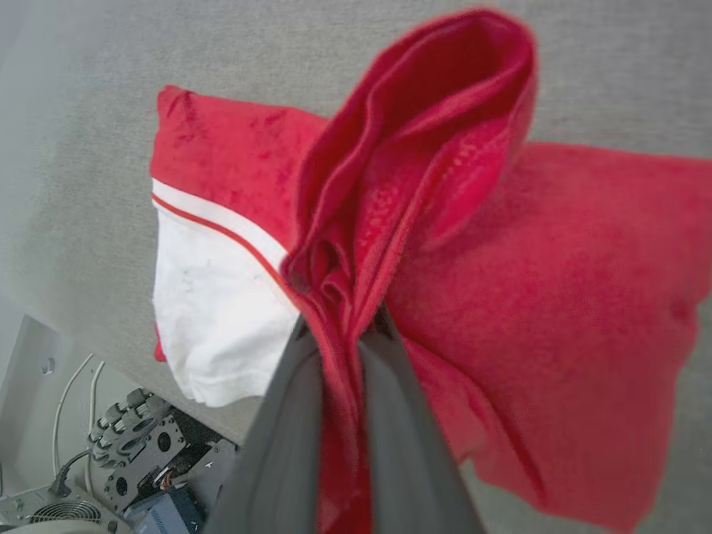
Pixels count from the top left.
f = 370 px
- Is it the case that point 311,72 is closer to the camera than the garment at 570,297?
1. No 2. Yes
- 1
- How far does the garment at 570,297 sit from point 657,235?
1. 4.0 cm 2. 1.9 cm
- 1
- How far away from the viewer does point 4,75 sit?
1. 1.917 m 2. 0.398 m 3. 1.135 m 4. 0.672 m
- 2
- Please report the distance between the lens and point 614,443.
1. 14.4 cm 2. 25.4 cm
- 1
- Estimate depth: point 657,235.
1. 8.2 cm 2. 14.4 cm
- 2
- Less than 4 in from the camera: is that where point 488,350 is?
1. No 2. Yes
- 1
